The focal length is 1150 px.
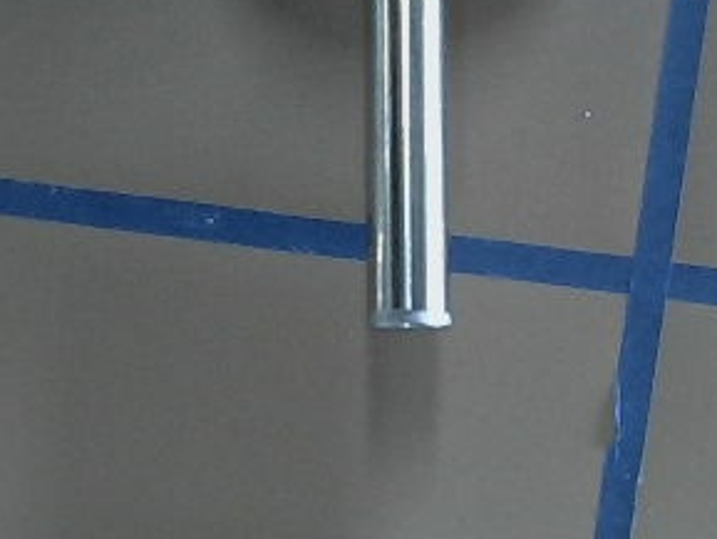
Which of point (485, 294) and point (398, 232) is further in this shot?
point (485, 294)

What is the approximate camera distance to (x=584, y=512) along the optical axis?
0.992 ft

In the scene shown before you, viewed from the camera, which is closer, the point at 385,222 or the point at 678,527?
the point at 385,222

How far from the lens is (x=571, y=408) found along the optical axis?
303 millimetres

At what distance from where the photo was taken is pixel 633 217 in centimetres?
30.1

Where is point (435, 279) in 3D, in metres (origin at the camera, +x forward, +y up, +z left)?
(0.252, -0.002, -0.017)

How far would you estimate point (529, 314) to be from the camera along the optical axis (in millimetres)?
304

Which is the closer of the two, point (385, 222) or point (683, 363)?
point (385, 222)

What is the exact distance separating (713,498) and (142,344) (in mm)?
159

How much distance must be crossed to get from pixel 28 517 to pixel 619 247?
6.94 inches

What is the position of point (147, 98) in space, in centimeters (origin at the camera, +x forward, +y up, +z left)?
(31.4, 4.6, 5.6)

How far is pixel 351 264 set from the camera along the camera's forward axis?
309 millimetres

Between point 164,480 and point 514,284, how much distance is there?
0.109m

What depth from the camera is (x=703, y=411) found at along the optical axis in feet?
0.981

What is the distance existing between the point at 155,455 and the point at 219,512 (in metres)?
0.023

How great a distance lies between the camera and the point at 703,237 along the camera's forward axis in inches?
11.77

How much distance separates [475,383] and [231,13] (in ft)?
0.387

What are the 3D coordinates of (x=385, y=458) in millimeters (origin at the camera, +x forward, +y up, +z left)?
(308, -51, -7)

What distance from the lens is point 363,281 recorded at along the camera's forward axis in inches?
12.13

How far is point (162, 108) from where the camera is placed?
0.313 metres

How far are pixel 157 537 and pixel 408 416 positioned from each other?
3.00 inches
